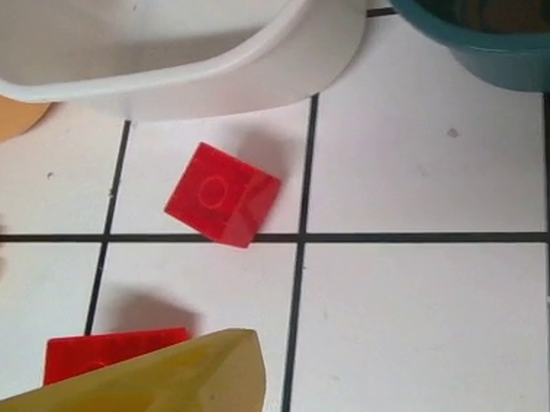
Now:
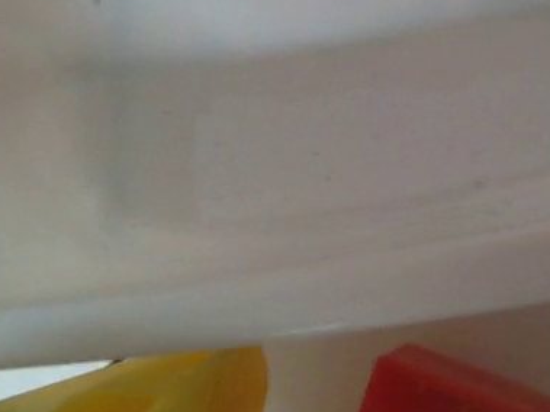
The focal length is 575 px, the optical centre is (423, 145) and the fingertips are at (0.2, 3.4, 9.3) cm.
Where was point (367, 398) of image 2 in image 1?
[193, 157]
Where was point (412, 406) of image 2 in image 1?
[207, 162]
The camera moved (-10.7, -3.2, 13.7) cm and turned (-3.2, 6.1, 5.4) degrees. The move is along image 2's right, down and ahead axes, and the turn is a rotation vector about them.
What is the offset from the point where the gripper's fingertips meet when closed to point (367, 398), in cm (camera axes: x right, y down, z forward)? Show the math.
In image 1: (193, 157)
Lens distortion: small
Without the rotation = (193, 157) rotated by (3.2, -6.1, -5.4) degrees = (120, 150)
Shift in y = 150 - 398 = -248 px
Pixels from centre = 150 - 145 = 5 px
Depth = (focal length · move down - pixels from centre · move ahead) / shift = (575 · (-3.2) - 5 · 13.7) / (-248) = (-1840 - 68.5) / (-248) = -1908.5 / (-248) = 7.7 cm
Right of the camera = (x - centre x) · depth / focal length = (367 - 423) · 7.7 / 575 = -0.7 cm
Down from the camera = (y - centre y) · depth / focal length = (398 - 145) · 7.7 / 575 = 3.4 cm
From the fingertips = (right, down, depth) - fingertips = (-0.7, 3.4, 7.7) - (0.2, 3.4, 9.3) = (-0.9, 0.0, -1.6) cm
Between the fingers? yes
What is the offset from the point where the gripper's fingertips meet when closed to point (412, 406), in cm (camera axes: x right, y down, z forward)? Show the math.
In image 1: (207, 162)
Lens distortion: small
Without the rotation = (207, 162) rotated by (3.2, -6.1, -5.4) degrees = (136, 154)
Shift in x = 136 - 412 = -276 px
Pixels from centre = 136 - 423 = -287 px
Depth = (focal length · move right - pixels from centre · move ahead) / shift = (575 · (-10.7) - (-287) · 13.7) / (-276) = (-6152.5 - (-3931.9)) / (-276) = -2220.6 / (-276) = 8.0 cm
Right of the camera = (x - centre x) · depth / focal length = (412 - 423) · 8.0 / 575 = -0.2 cm
Down from the camera = (y - centre y) · depth / focal length = (406 - 145) · 8.0 / 575 = 3.6 cm
From the fingertips = (right, down, depth) - fingertips = (-0.2, 3.6, 8.0) - (0.2, 3.4, 9.3) = (-0.4, 0.2, -1.3) cm
Between the fingers? yes
